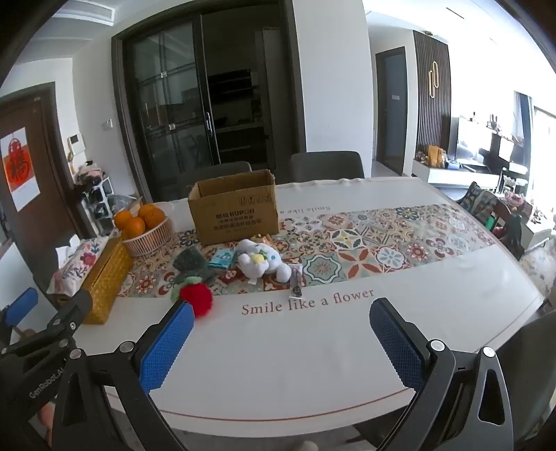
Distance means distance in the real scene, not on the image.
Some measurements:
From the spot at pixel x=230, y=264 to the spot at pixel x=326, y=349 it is 291 millimeters.
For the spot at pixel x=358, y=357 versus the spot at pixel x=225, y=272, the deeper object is the spot at pixel x=225, y=272.
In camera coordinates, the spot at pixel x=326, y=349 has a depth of 326 millimeters.
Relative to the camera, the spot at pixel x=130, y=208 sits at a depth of 1578 millimeters.
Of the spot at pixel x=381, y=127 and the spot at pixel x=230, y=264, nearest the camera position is the spot at pixel x=230, y=264.
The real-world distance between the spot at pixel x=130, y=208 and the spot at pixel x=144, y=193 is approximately 209 millimeters.
